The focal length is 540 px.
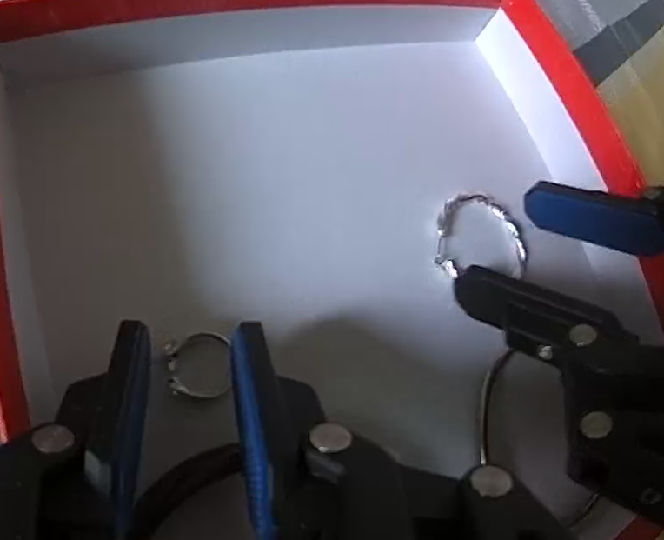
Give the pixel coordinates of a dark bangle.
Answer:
[189,468]

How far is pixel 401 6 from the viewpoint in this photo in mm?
183

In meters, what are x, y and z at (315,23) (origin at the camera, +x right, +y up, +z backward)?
(-0.003, 0.085, -0.173)

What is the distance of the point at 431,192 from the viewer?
0.183m

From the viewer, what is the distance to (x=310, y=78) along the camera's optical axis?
17.9cm

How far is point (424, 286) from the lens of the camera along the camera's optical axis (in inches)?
6.61

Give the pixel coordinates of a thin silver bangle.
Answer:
[485,395]

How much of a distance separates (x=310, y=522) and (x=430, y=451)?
86 millimetres

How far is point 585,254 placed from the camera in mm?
204

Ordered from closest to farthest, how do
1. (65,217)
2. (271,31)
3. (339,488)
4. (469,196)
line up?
(339,488)
(65,217)
(271,31)
(469,196)

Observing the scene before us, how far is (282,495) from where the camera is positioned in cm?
7.5

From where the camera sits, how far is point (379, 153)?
0.589 feet

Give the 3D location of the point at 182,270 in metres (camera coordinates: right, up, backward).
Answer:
(-0.039, 0.000, -0.138)

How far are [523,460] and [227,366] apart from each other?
0.338 ft

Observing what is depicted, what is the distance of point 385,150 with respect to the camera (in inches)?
7.12

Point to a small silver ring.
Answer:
[189, 390]

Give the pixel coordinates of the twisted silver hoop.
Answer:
(475, 204)

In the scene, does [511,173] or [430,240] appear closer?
[430,240]

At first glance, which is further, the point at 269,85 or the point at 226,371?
the point at 269,85

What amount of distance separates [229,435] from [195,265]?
4.6cm
